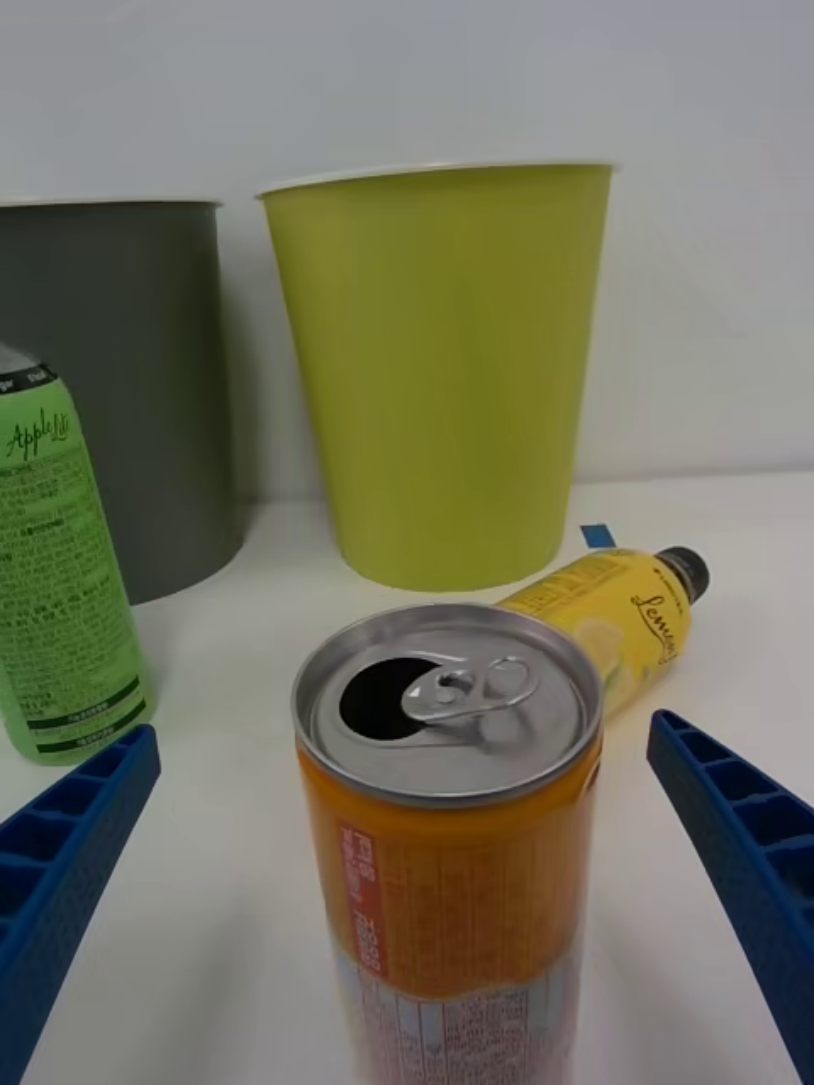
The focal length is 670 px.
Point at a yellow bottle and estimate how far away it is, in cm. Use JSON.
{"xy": [604, 621], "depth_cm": 26.6}
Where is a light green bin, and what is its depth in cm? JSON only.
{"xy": [446, 367], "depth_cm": 33.8}
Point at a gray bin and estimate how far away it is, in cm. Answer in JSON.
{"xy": [119, 392], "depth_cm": 36.4}
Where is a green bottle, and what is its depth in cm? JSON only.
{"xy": [58, 578], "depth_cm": 25.9}
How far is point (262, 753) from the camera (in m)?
0.292
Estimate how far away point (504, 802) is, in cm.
9.2
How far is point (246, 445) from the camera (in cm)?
54.9
